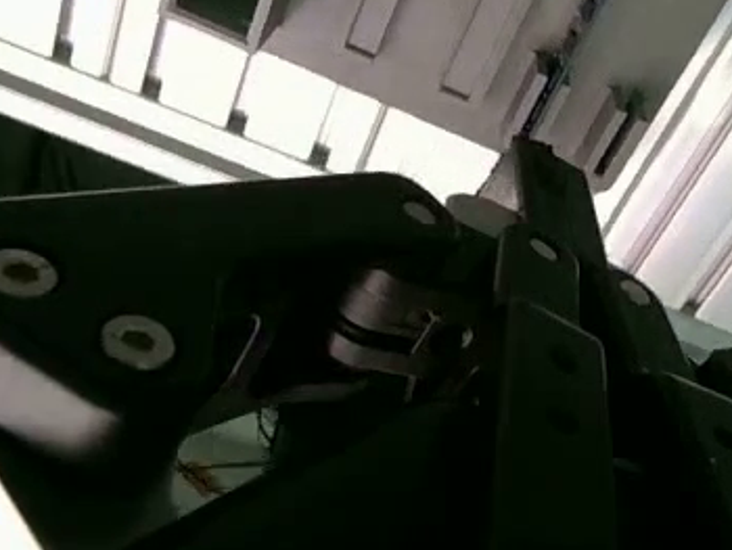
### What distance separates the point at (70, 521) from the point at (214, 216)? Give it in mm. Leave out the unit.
38

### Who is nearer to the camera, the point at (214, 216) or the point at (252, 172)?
point at (214, 216)

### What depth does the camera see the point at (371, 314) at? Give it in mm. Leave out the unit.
113

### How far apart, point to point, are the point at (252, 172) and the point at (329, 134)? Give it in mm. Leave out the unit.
44

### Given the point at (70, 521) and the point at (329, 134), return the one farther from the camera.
point at (329, 134)

